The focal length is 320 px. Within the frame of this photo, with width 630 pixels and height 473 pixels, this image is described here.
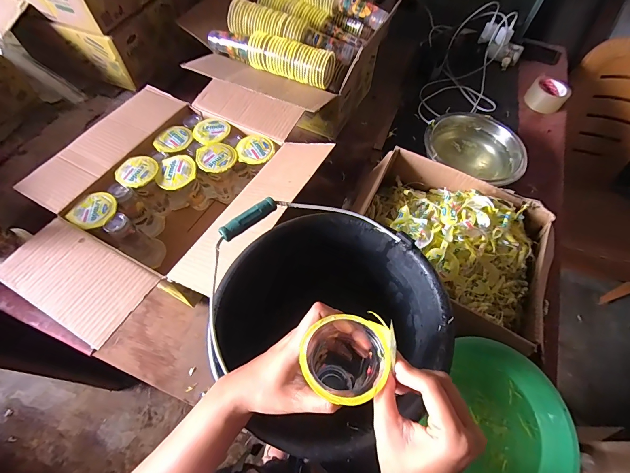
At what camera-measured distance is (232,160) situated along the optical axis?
61.7 cm

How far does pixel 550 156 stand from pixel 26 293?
3.645 ft

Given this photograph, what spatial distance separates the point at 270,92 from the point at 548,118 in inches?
30.33

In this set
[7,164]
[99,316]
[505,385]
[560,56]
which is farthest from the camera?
[560,56]

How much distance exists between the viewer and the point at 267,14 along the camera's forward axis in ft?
2.37

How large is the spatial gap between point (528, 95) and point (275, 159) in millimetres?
796

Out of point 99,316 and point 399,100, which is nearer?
point 99,316

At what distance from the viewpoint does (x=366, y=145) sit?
0.83 meters

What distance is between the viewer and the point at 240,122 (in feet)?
2.21

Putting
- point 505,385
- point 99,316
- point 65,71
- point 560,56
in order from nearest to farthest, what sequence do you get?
point 99,316 → point 505,385 → point 65,71 → point 560,56

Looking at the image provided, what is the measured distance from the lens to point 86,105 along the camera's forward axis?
80.5 cm

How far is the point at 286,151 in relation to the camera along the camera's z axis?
1.996ft

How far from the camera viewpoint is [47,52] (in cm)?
80.6

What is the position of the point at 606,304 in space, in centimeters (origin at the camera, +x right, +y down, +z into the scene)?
(118.1, 27.5, 129.5)

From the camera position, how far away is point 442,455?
0.702 feet

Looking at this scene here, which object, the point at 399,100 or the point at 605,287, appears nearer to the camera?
the point at 399,100

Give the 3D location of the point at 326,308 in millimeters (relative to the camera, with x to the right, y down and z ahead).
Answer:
(10, 66, 292)

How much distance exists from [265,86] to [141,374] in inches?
23.97

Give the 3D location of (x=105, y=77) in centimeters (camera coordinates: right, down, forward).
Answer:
(-55.2, -41.8, 83.9)

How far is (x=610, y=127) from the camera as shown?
1165 millimetres

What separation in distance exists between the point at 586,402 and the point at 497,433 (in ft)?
3.50

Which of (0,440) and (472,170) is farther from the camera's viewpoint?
(0,440)

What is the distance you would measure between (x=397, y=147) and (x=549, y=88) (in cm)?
60.3
